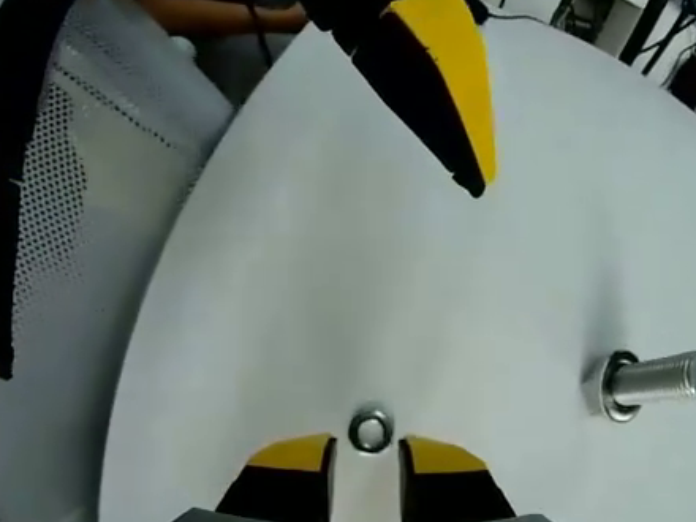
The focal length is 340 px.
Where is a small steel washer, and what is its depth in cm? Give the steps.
Position in the image: (372, 431)
Opposite edges: (348, 429), (393, 429)
Span in pixels = 393 - 348 = 45 px
Actual span ≈ 1.9 cm
Depth = focal length × actual span / span in pixels = 340 × 1.9 / 45 = 14.4 cm
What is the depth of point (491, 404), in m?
0.13
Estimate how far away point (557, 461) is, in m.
0.12
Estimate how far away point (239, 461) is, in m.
0.13
